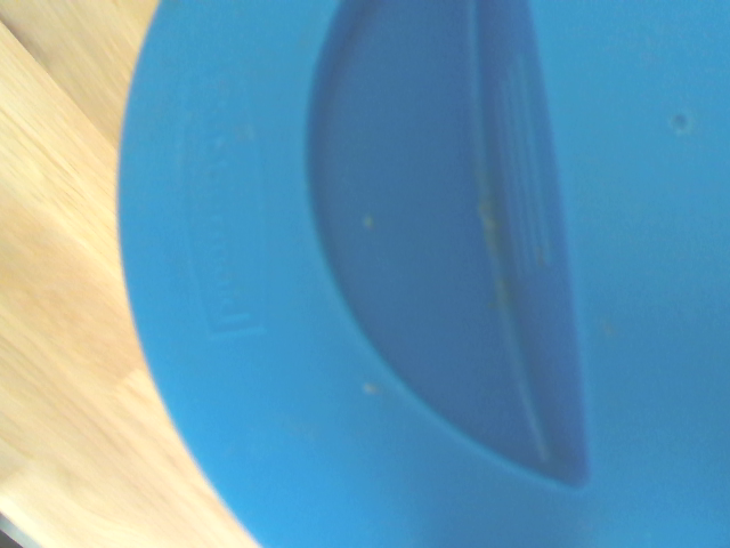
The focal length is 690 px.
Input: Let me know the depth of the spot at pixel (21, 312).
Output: approx. 392 mm
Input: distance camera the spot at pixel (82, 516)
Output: approx. 436 mm
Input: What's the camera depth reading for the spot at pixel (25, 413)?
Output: approx. 412 mm
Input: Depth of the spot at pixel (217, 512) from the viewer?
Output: approx. 453 mm
